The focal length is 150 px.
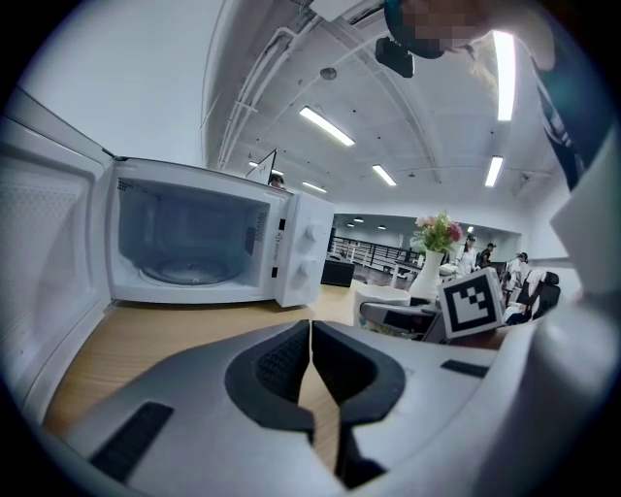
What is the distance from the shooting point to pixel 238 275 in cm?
33.7

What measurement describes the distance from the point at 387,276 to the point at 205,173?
5238 mm

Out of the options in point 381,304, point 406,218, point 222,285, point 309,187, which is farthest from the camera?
point 309,187

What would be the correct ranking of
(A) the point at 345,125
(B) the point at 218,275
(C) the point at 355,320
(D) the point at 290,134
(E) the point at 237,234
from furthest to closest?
(D) the point at 290,134
(A) the point at 345,125
(E) the point at 237,234
(B) the point at 218,275
(C) the point at 355,320

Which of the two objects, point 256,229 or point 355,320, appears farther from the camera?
point 256,229

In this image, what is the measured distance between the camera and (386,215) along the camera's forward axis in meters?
5.018

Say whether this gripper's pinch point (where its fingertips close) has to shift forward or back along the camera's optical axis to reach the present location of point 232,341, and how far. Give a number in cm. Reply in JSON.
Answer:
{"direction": "back", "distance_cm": 4.1}

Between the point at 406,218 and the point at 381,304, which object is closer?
the point at 381,304

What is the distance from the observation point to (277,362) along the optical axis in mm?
67

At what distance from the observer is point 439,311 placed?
12.9 centimetres

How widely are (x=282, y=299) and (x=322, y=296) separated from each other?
6.81 inches

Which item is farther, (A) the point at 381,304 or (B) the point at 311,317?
(B) the point at 311,317

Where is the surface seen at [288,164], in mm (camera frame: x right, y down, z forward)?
(-826, -3341, 5342)

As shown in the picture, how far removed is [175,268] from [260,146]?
5400 millimetres

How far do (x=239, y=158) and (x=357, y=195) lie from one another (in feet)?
15.881

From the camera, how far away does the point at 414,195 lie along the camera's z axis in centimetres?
444.8

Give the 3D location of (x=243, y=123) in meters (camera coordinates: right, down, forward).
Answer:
(-1.311, -2.469, 2.236)

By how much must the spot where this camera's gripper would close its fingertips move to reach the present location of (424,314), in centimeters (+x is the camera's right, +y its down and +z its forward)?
(13.2, 2.8, 3.3)

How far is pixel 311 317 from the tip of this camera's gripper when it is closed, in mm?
224

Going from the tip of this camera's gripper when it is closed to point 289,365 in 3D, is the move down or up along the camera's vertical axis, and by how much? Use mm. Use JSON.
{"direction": "down", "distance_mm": 19}

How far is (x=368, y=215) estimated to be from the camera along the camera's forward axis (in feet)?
18.144

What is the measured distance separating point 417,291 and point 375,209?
219.02 inches

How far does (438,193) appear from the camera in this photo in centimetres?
396.4

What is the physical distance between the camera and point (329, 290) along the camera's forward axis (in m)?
0.500

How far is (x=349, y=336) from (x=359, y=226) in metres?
6.116

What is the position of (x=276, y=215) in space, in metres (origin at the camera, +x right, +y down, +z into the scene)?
(-0.068, -0.068, 0.291)

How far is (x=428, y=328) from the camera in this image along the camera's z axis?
5.34 inches
